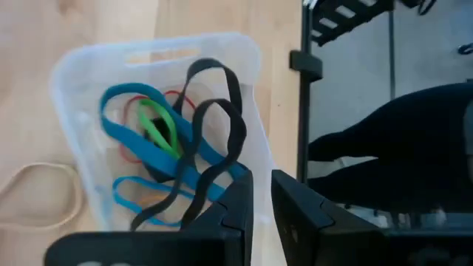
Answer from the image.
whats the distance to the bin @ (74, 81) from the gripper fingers 0.183 metres
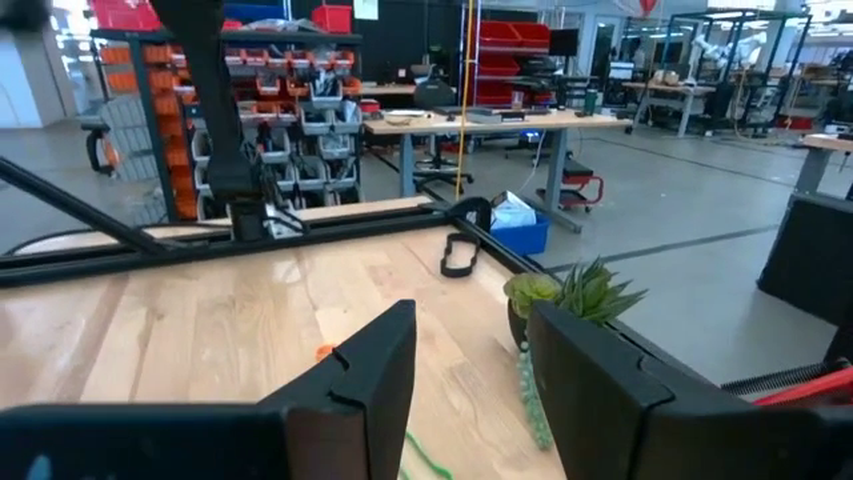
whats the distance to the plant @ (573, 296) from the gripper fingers 0.344 metres
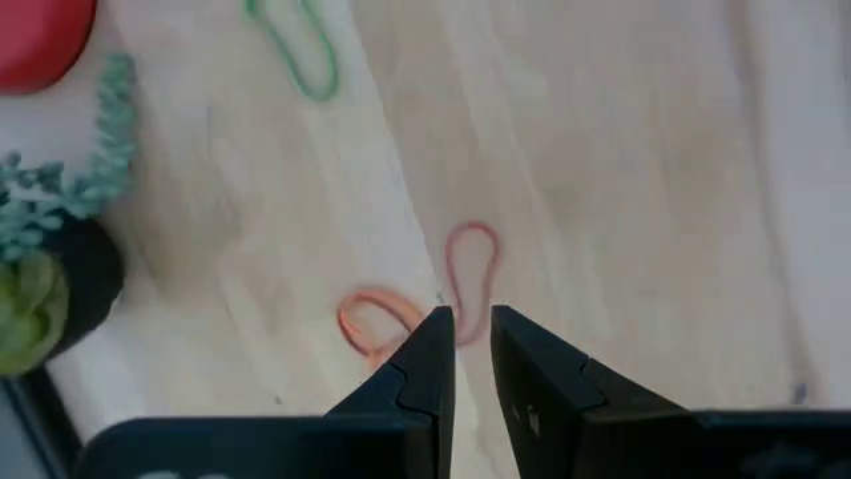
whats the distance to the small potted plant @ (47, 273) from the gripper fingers 0.243 metres
